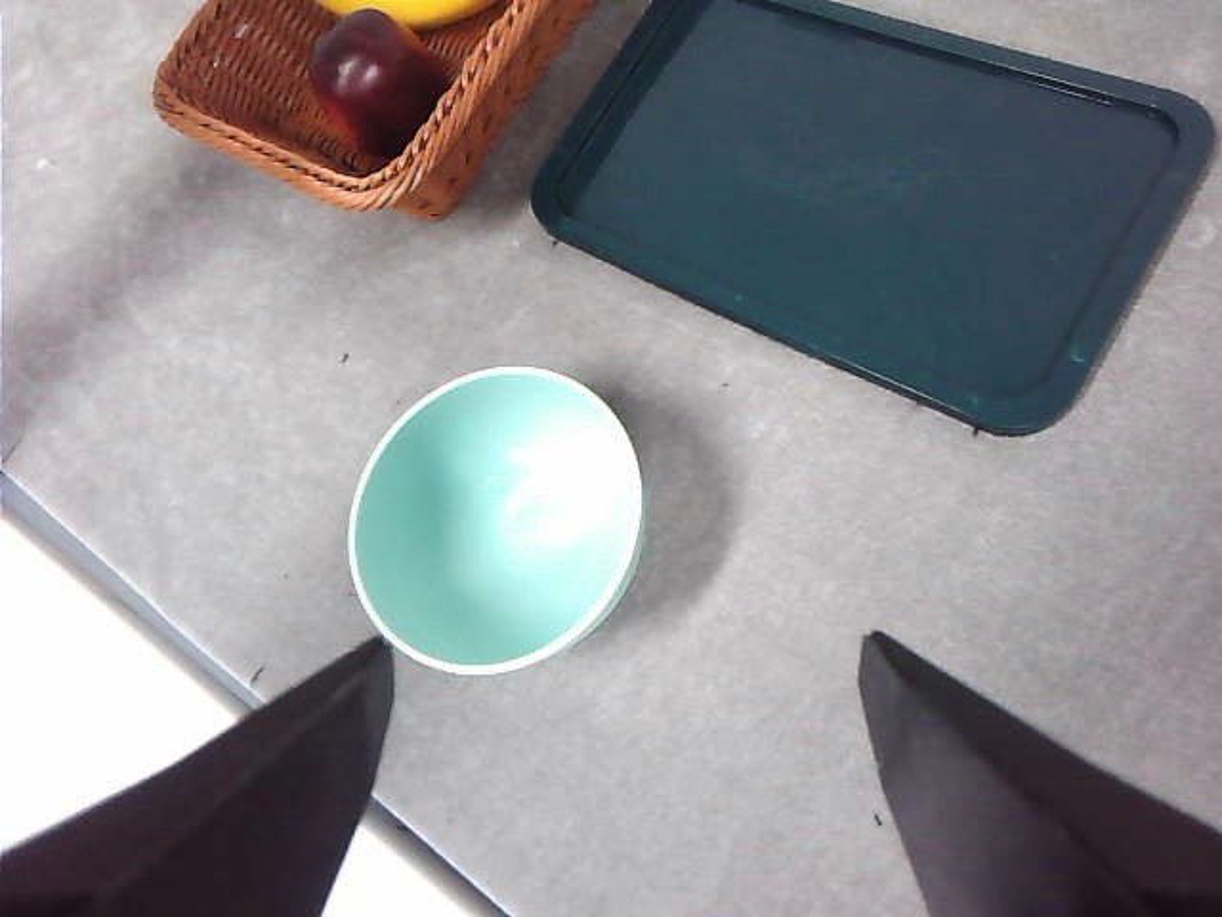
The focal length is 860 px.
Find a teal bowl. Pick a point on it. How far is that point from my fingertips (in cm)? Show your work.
Where the fingertips would meet: at (633, 662), depth ~ 12.3 cm
Teal bowl: at (499, 520), depth ~ 38.7 cm
Forward = object depth - fingertip depth = 38.7 - 12.3 = 26.4 cm
Right of the fingertips ~ -5.8 cm
Down from the fingertips ~ -0.1 cm
Straight-line distance = sqrt(forward**2 + right**2 + down**2) = sqrt(26.4**2 + (-5.8)**2 + (-0.1)**2) = 27.0 cm
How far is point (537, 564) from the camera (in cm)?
37.5
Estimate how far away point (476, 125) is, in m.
0.423
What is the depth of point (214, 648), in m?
0.406
